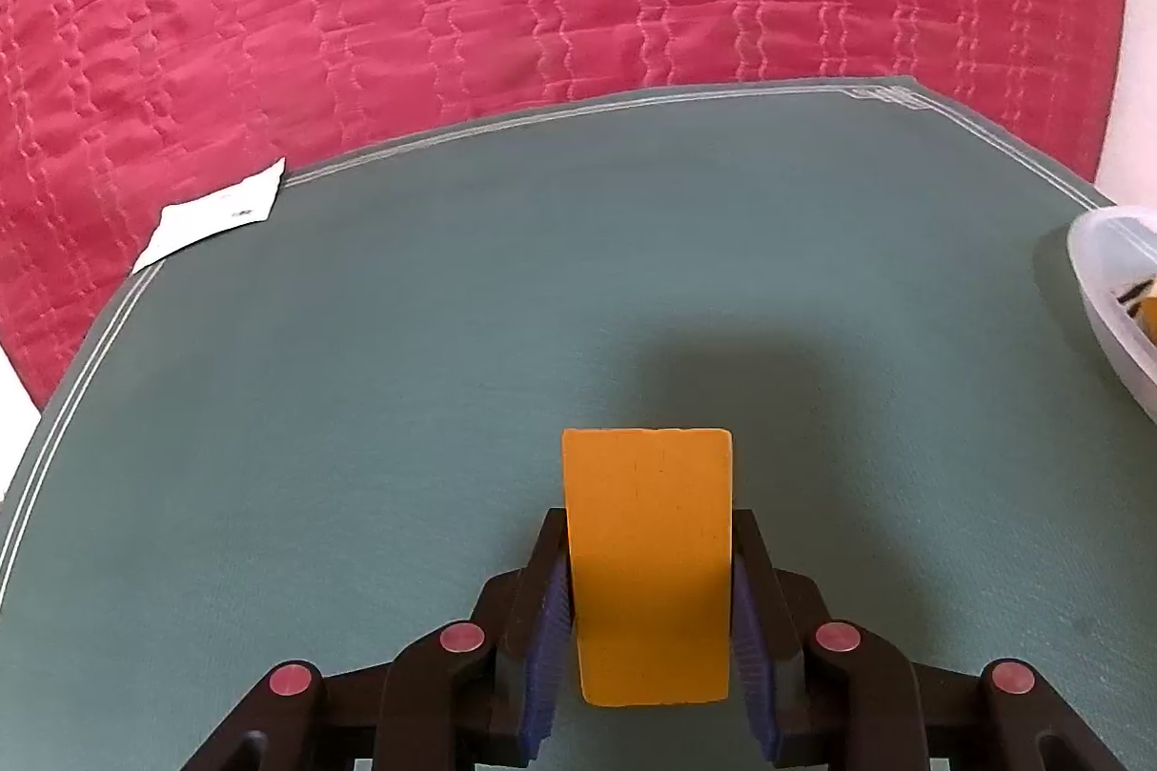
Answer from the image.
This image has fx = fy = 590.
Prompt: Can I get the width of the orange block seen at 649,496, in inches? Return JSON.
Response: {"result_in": 1.1}

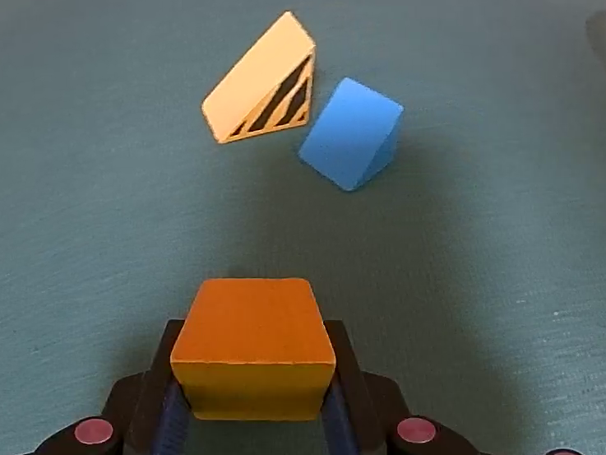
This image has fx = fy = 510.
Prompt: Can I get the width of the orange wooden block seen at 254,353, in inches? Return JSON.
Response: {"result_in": 1.2}

